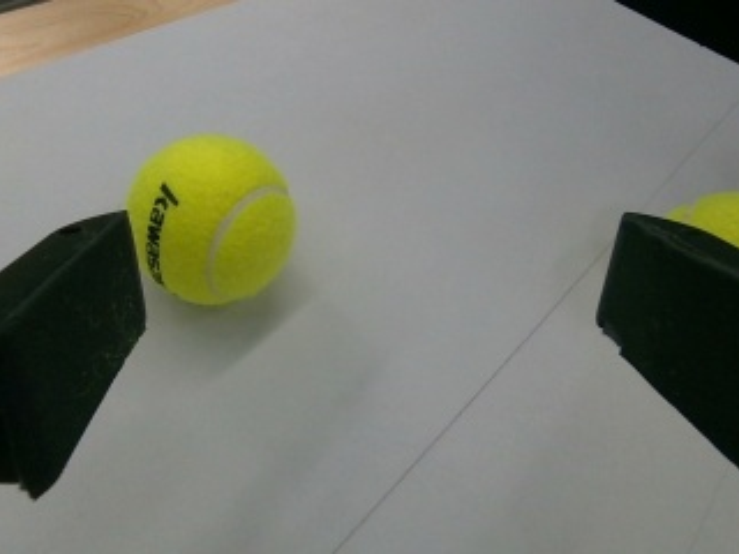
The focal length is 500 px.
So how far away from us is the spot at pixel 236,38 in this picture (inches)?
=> 13.0 inches
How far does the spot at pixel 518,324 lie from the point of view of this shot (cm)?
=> 23.6 centimetres
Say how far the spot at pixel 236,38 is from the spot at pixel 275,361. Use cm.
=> 24.0 centimetres
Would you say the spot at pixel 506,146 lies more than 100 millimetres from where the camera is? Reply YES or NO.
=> YES
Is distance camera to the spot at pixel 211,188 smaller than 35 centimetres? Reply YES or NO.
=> YES
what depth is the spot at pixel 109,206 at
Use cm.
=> 23.1 centimetres
